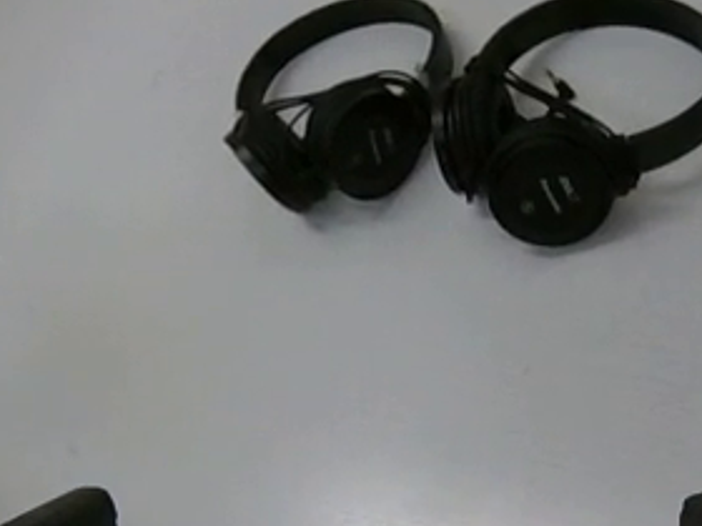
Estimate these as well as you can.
The distance from the camera to the headphones @ [362, 141] comes out to 57.8 cm.
The black headset @ [550, 171] is approximately 16.9 cm in width.
The vector from the black headset @ [550, 171] to the headphones @ [362, 141] has a length of 12.5 cm.
